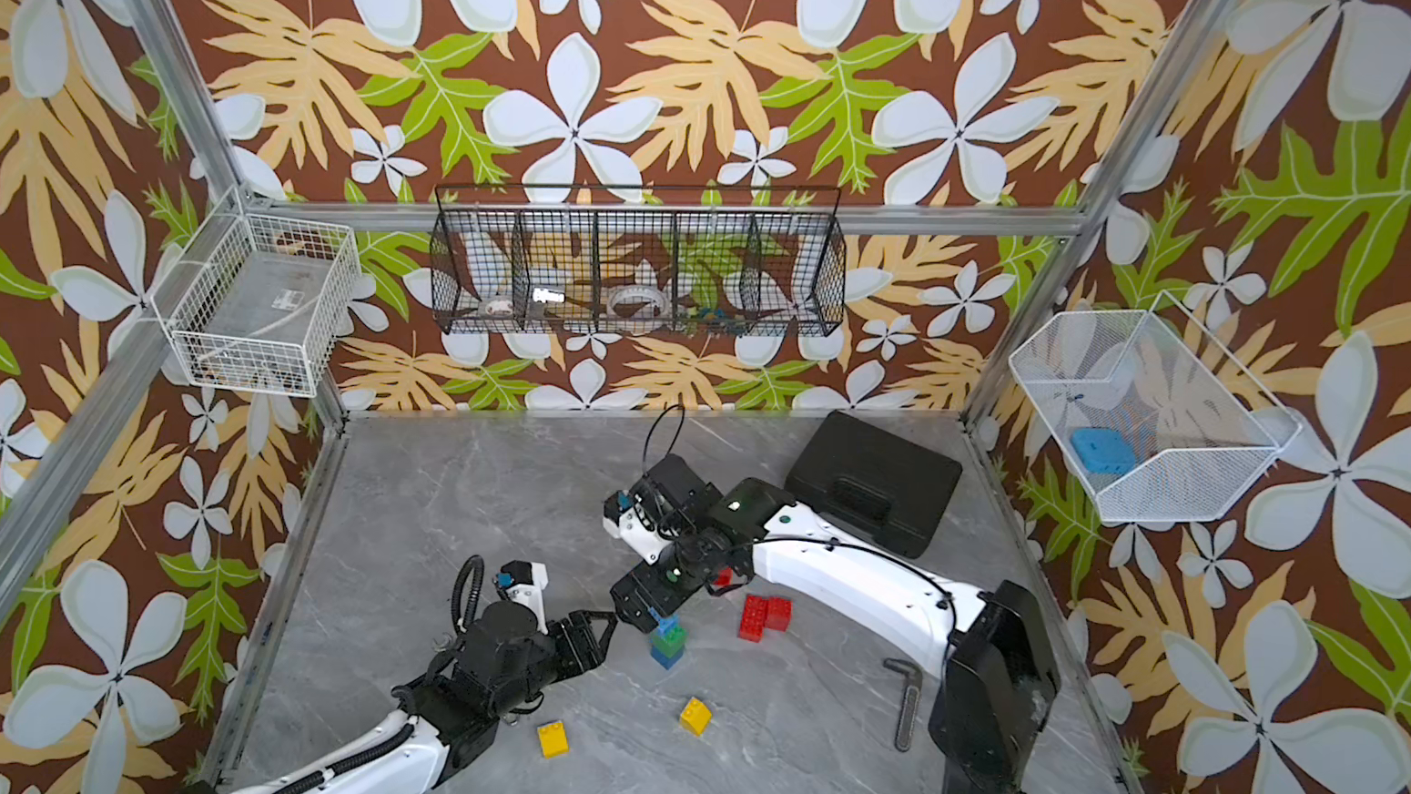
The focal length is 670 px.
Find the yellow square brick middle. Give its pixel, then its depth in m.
(696, 716), 0.866 m
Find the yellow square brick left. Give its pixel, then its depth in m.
(553, 737), 0.847 m
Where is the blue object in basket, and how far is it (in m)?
(1102, 450), 0.823 m
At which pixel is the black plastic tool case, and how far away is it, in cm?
(895, 486), 107.3 cm
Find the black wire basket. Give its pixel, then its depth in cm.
(557, 261), 101.0 cm
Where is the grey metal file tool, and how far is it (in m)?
(911, 689), 0.901 m
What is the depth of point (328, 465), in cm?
121.2
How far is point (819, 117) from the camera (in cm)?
85.7
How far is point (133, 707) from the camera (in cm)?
74.3
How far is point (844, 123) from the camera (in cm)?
86.3
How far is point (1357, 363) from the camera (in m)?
0.601
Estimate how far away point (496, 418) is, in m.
1.252
